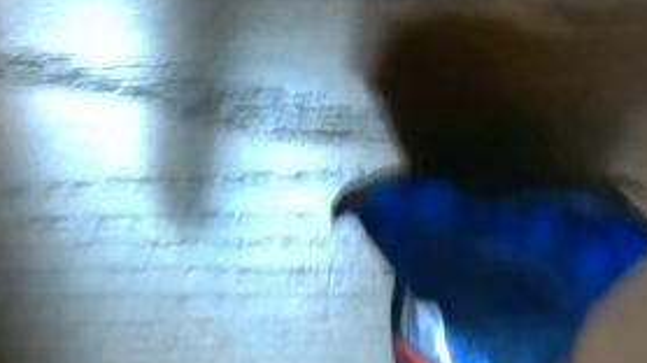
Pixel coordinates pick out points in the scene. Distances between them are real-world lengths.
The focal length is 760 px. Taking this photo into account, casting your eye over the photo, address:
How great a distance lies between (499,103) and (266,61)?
0.094ft

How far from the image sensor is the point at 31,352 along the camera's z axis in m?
0.128

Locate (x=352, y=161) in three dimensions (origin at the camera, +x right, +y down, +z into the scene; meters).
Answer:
(0.004, -0.003, 0.099)

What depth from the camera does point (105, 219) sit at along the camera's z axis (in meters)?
0.108

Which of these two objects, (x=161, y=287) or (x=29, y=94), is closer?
(x=29, y=94)

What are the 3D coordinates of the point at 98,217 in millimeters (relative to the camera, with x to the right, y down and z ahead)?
(-32, 5, 108)

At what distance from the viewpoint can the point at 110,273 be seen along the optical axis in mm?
115

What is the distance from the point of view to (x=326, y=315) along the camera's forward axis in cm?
11.8

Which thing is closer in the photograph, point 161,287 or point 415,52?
point 415,52

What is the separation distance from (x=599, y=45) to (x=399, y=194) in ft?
0.097

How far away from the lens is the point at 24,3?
0.087 metres

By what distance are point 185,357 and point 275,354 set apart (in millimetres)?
15

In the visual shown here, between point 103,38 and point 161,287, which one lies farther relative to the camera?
point 161,287

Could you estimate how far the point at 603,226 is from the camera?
0.079 meters

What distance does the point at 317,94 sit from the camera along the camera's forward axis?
93 millimetres

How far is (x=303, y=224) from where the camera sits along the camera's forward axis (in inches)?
4.19

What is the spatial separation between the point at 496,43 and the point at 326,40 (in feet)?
0.064

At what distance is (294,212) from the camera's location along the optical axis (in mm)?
105

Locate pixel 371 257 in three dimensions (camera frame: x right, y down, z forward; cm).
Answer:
(0.7, 1.1, 11.0)

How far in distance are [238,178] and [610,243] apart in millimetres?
48
